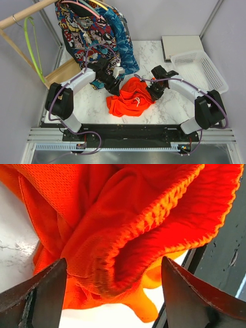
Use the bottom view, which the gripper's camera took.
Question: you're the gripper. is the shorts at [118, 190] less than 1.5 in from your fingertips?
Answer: no

